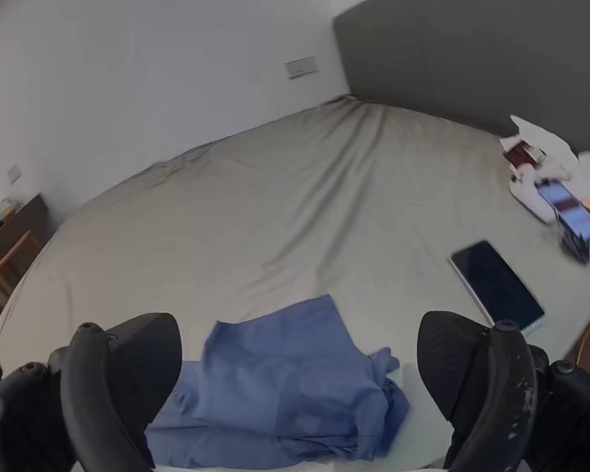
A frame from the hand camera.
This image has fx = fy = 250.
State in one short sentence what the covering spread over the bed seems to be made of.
It seems to be made of fabric.
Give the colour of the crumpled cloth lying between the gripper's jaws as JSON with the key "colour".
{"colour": "blue"}
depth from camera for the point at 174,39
I'd estimate 95.2 cm.
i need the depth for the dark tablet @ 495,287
Its depth is about 26.0 cm.
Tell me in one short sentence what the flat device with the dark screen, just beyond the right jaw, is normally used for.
It is normally used for making calls, sending messages and running apps.
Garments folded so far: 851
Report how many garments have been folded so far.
851 garments
